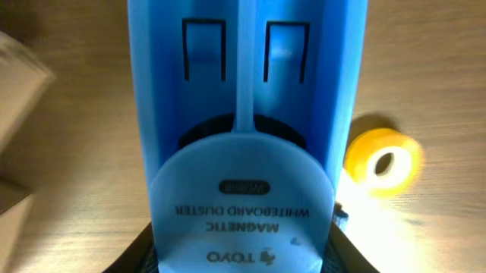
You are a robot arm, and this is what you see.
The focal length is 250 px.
Am I right that the tape roll is wider than 100 mm? Answer yes or no.
=> No
